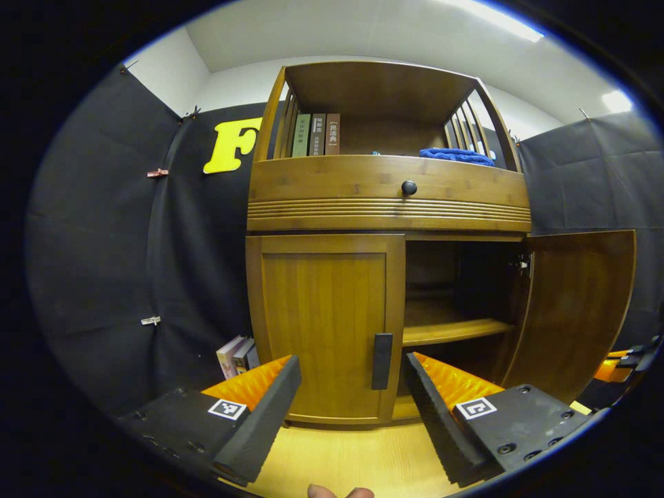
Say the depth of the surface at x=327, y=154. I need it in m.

0.599 m

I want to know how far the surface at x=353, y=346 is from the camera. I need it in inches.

14.8 in

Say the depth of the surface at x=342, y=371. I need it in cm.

37.9 cm

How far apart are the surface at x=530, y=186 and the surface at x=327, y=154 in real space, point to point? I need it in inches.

43.6 in

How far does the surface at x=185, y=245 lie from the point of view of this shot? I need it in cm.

80.7 cm

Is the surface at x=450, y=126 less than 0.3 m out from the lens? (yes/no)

No

